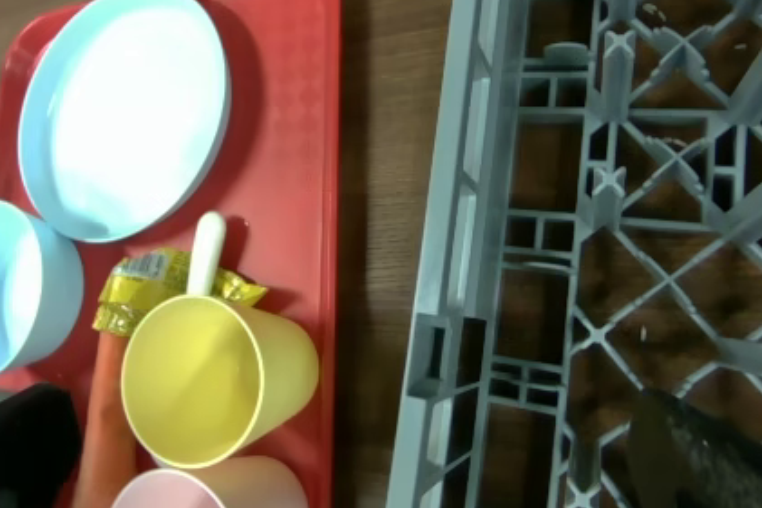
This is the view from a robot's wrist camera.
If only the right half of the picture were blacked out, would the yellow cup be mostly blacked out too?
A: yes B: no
B
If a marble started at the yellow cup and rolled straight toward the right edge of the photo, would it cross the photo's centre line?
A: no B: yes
B
